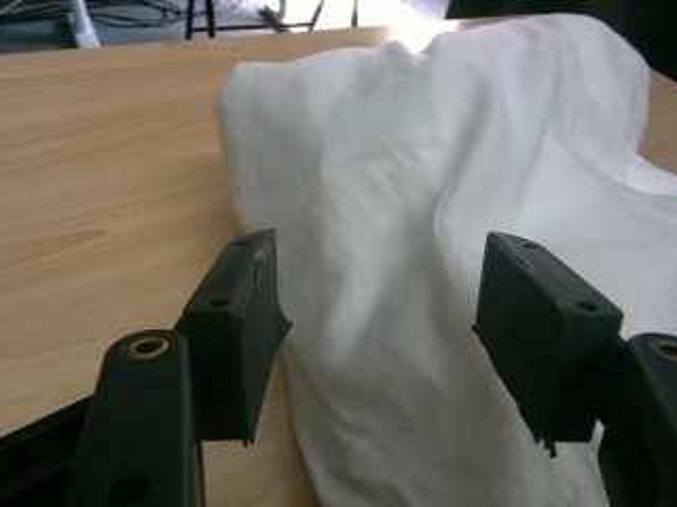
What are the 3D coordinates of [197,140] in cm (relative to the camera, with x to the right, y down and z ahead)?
(-8.8, -7.1, 28.8)

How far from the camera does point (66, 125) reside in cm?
27.9

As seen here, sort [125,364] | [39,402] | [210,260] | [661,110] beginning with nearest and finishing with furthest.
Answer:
[125,364], [39,402], [210,260], [661,110]

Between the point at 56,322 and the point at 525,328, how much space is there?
18.6 centimetres

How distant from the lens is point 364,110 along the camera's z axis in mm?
182

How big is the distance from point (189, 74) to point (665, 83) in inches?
18.66

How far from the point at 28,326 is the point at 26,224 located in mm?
62

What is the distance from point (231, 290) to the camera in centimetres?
8.0

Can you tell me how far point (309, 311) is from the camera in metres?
0.164

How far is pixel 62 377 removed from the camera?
0.175m

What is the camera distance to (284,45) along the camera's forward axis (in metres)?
0.399

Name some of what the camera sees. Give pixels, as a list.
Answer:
- cloth (481,199)

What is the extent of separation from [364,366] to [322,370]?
1.7 cm

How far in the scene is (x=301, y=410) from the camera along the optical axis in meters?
0.170

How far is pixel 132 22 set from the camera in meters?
1.710

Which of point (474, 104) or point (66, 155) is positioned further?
point (66, 155)

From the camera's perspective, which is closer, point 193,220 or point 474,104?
point 474,104

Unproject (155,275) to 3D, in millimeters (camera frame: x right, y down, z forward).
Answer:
(-85, 10, 214)
